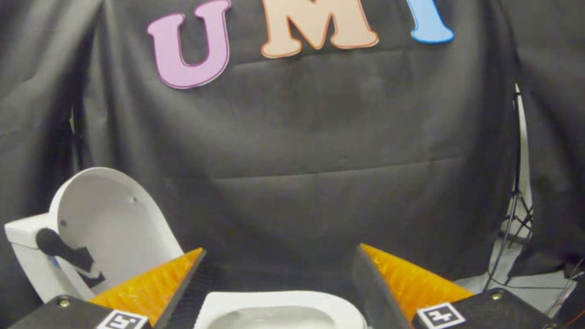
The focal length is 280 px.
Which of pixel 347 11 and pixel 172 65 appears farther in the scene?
pixel 172 65

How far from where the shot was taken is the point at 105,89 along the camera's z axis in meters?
0.807

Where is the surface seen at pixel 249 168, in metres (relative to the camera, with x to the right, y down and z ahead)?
(-0.127, 0.015, 0.817)

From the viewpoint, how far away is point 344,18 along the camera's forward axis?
0.735 m

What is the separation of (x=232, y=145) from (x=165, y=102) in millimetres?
299

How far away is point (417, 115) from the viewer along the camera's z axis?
743 mm

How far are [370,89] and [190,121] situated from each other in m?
0.563

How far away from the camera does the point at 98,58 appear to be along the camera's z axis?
782 mm

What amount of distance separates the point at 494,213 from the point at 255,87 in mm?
956

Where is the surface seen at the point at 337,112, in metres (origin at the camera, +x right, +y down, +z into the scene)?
(0.128, -0.168, 0.774)

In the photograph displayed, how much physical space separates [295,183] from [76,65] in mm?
906

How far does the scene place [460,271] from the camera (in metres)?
0.821

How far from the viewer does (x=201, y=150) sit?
0.836 meters

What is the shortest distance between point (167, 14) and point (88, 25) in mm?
334

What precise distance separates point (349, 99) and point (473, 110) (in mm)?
402

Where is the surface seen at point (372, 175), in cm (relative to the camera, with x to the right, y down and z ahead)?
(22.8, 3.8, 76.8)

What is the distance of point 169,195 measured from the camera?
2.867ft

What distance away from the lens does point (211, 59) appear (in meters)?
0.804

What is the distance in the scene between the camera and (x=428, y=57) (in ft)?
2.389
